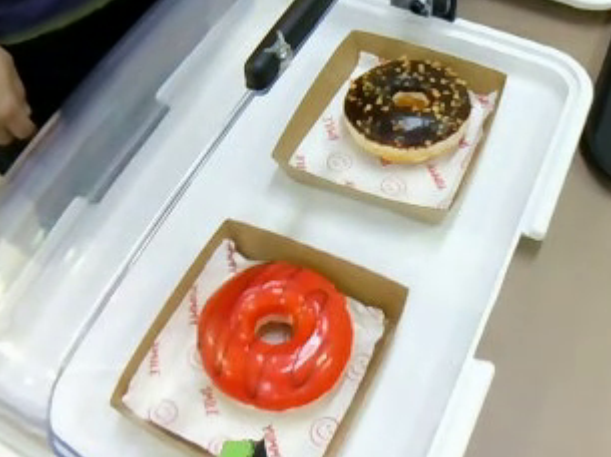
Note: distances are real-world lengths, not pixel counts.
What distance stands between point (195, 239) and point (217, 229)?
0.122 ft

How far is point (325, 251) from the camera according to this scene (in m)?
0.45

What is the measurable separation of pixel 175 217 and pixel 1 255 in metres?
0.21

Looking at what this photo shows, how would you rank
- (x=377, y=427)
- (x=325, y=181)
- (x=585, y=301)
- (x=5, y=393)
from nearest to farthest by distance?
(x=5, y=393)
(x=377, y=427)
(x=585, y=301)
(x=325, y=181)

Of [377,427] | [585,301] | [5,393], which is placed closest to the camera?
[5,393]

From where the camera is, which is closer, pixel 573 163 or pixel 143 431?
pixel 143 431

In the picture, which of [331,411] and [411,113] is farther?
[411,113]

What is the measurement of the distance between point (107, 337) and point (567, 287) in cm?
30.7

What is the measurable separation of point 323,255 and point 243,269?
5.4 centimetres

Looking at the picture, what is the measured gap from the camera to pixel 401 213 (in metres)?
0.49

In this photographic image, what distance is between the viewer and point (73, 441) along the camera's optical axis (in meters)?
0.42

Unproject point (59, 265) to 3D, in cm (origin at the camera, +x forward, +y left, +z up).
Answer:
(29.2, 10.3, -1.5)

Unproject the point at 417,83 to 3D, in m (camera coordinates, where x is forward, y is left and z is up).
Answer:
(0.529, -0.082, 0.108)

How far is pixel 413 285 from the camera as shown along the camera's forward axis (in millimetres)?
466

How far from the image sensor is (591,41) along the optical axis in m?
0.59

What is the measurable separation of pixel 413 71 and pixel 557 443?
0.29 m

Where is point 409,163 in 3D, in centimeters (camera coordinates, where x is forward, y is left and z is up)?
(51.7, -7.4, 4.7)

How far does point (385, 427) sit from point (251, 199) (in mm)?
190

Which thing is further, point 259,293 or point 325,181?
point 325,181

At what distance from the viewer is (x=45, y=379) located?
26.8cm

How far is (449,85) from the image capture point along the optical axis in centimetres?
52.7

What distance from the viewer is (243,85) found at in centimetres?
33.0

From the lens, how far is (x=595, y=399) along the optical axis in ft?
1.37
